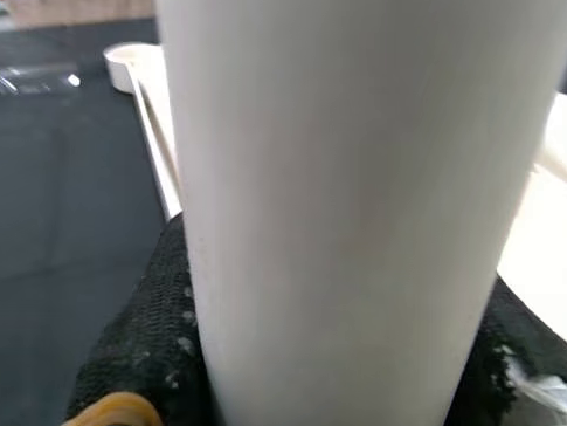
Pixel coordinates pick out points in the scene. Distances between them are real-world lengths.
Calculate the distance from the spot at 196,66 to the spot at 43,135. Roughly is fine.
around 399 mm
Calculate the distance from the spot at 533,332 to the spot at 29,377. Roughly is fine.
around 217 mm
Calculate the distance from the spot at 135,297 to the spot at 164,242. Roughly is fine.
around 12 mm
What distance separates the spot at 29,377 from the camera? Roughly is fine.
around 210 mm
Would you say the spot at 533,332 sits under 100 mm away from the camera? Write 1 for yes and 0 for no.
1
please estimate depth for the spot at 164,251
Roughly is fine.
around 72 mm
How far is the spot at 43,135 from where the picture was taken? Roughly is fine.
around 391 mm
